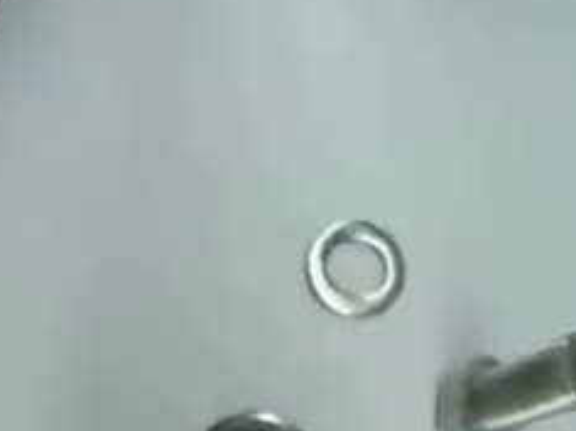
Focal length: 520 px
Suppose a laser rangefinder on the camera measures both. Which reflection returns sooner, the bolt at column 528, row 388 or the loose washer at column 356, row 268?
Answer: the bolt
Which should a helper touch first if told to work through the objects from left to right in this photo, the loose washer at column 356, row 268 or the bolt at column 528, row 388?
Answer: the loose washer
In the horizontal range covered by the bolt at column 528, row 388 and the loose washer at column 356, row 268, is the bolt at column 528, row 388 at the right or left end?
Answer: right
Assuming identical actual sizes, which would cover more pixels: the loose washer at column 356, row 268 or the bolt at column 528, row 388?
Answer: the bolt
